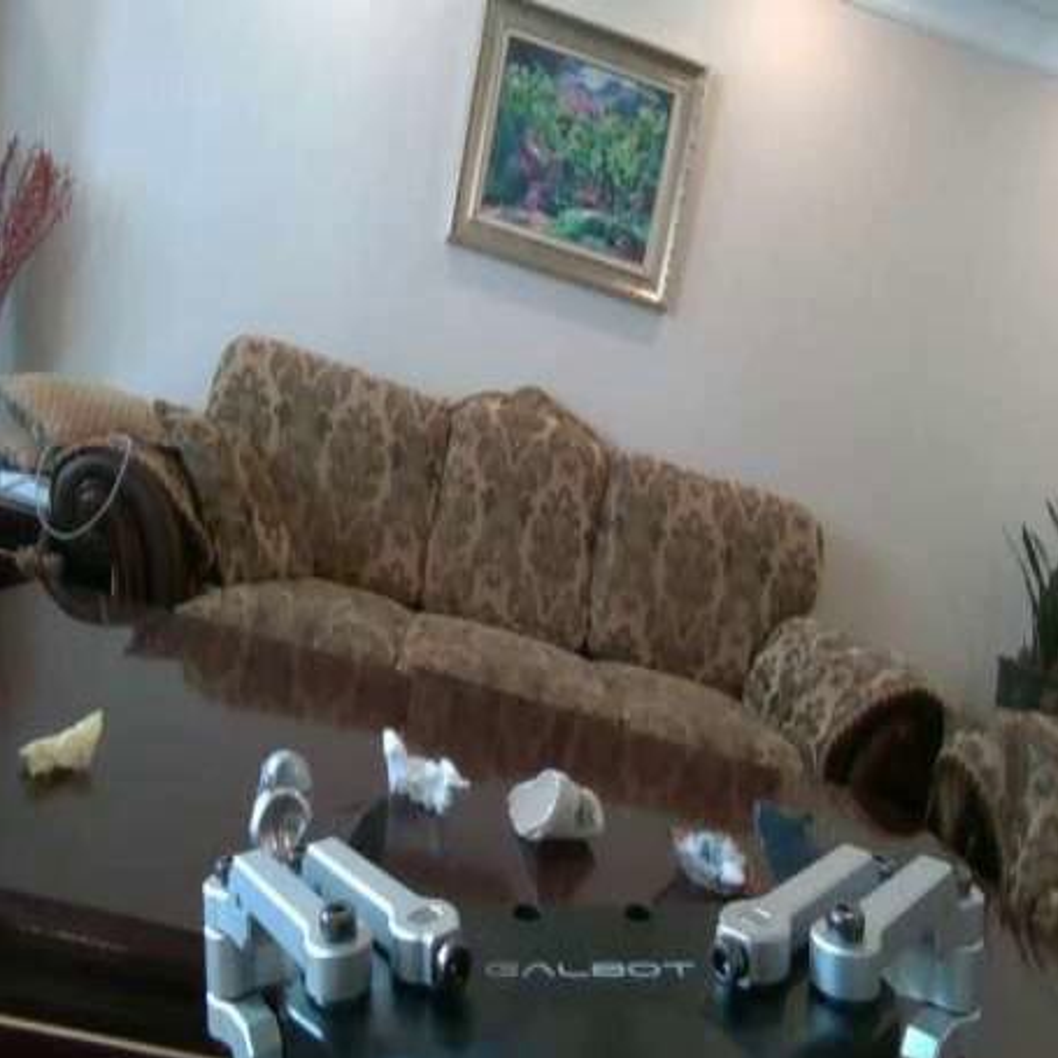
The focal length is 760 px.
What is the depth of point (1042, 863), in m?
1.610
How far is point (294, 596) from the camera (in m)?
1.954
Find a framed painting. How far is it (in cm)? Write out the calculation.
Position in the image: (582, 122)
Edge pixels: (468, 133), (689, 170)
Span in the image = √((689 − 468)² + (170 − 133)²) = 224 px
Physical span ≈ 78.7 cm
Depth = focal length × physical span / span in the image = 760 × 78.7 / 224 = 267.0 cm
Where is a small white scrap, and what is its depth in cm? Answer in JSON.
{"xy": [66, 749], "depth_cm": 78.6}
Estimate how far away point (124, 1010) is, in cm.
62.9
